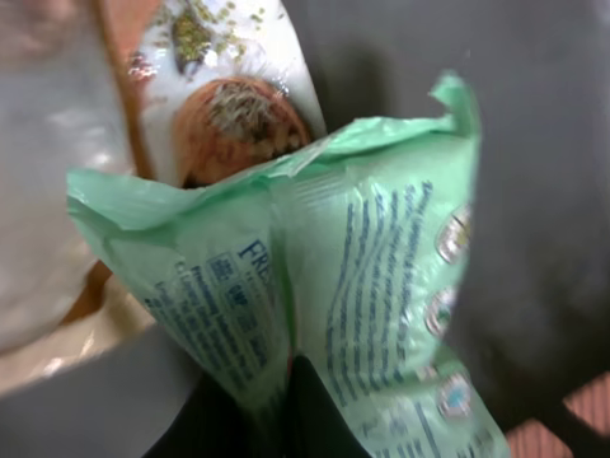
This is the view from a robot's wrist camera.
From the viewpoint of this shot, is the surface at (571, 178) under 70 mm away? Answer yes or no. no
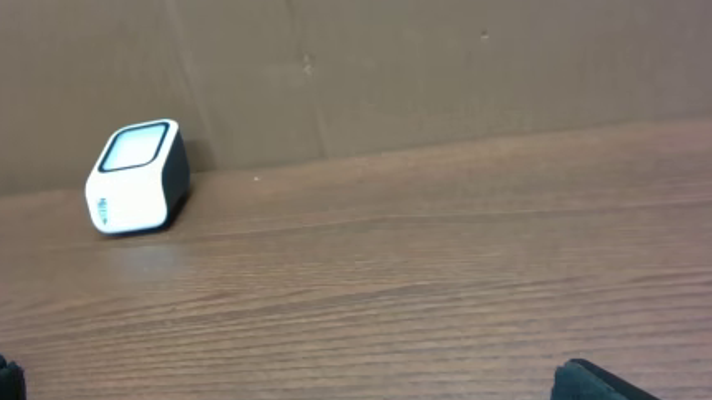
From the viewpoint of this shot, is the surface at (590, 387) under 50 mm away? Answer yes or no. no
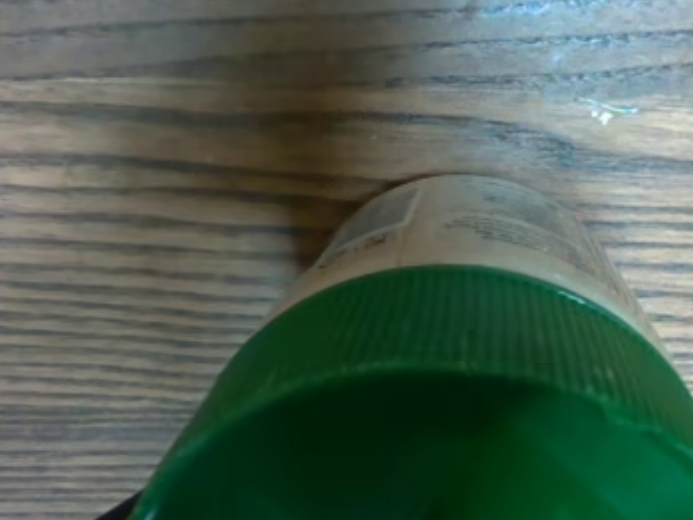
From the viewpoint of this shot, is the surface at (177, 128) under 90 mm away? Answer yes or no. no
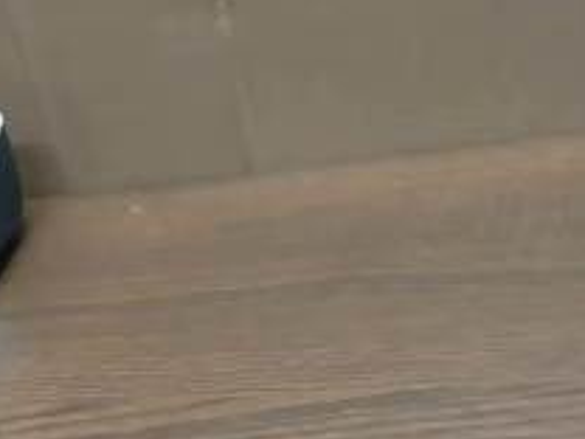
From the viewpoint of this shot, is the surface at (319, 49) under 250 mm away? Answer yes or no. no
